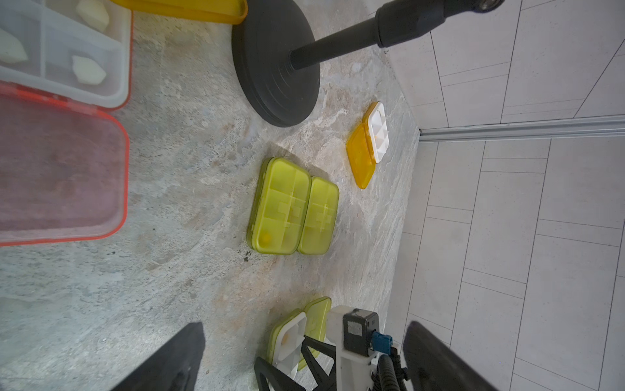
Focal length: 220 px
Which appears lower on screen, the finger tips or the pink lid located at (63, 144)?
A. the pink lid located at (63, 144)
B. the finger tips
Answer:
B
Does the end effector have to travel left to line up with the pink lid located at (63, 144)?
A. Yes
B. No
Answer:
A
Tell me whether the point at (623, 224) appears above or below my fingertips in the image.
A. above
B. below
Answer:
A
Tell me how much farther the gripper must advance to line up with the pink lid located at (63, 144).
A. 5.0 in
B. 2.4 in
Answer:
B
